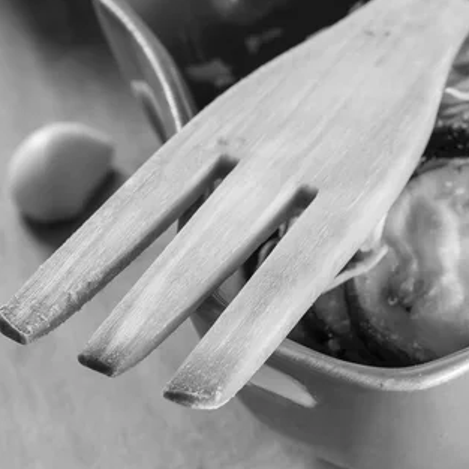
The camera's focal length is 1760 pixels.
Operator: distance from camera to the fork tine located at (113, 237)? Use inches.
Robot: ~11.8 inches
